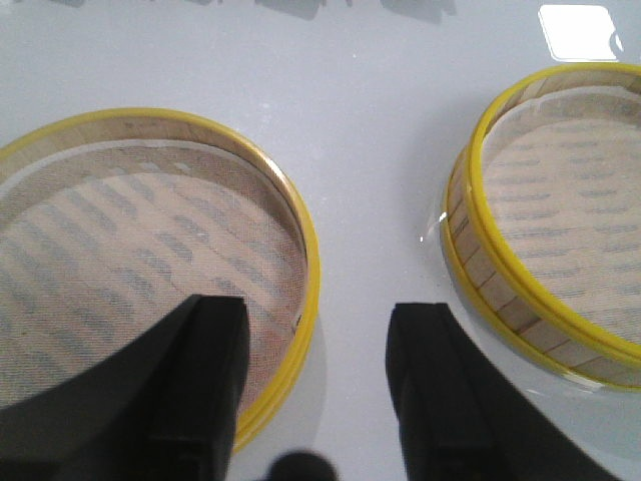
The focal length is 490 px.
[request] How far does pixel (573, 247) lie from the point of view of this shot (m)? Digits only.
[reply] 0.323
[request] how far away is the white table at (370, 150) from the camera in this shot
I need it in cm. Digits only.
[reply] 39.0
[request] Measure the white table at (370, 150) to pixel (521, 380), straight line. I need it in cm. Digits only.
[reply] 19.5
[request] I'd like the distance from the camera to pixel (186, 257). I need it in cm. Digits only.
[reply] 31.1
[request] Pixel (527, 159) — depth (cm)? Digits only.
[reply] 35.4
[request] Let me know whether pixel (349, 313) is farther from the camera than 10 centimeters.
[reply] Yes
